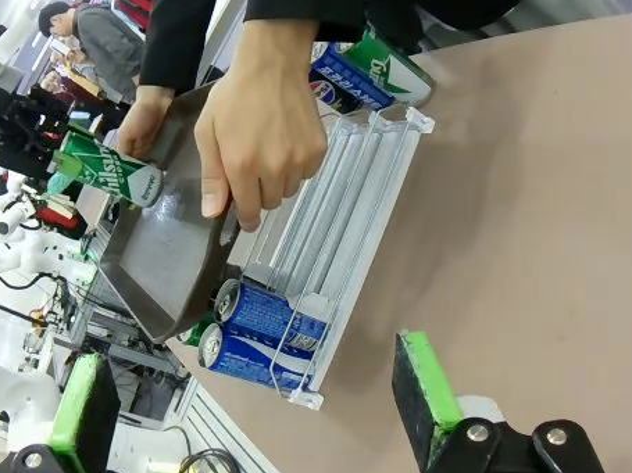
### Please compare the spot at pixel [196, 408] and the spot at pixel [227, 96] and say which is nearer to the camera.
The spot at pixel [227, 96].

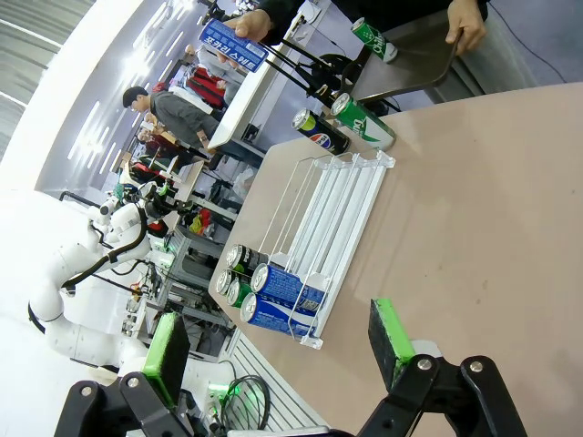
### Please compare the spot at pixel [318, 307] and the spot at pixel [158, 202] and say which is nearer to the camera.
The spot at pixel [318, 307].

